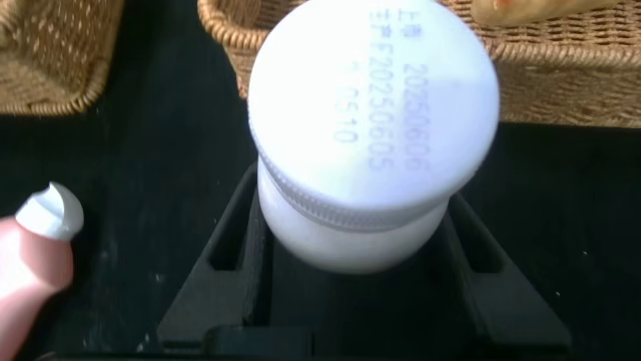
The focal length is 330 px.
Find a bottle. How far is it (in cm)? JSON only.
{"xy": [373, 103], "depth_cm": 6.4}
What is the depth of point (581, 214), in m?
0.183
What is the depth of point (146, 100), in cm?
21.4
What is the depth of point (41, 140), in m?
0.210
